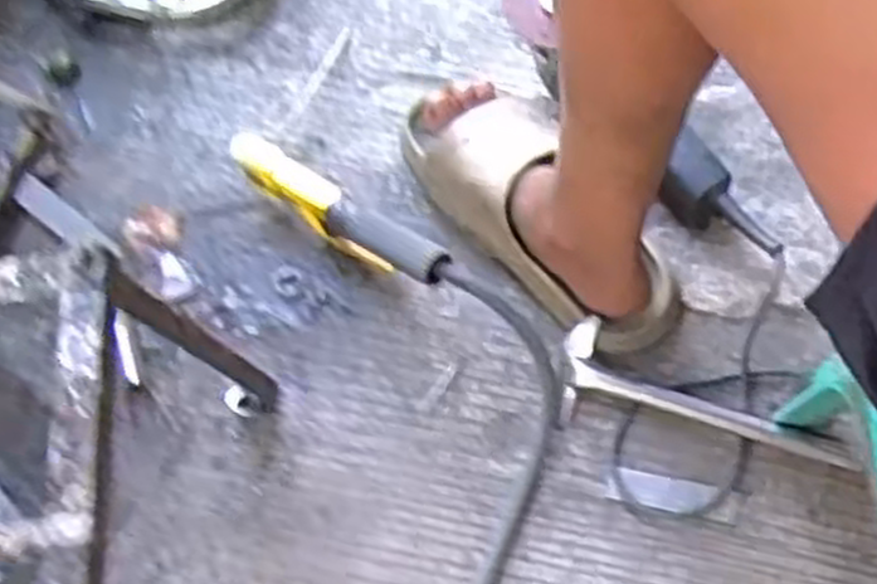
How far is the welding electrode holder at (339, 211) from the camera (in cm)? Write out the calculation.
Opposite edges: (229, 149), (442, 278)
Real span ≈ 20.9 cm
Span in the image = √((442 - 229)² + (278 - 149)²) = 249 px
Focal length ≈ 1010 px
Depth = focal length × real span / span in the image = 1010 × 20.9 / 249 = 84.8 cm
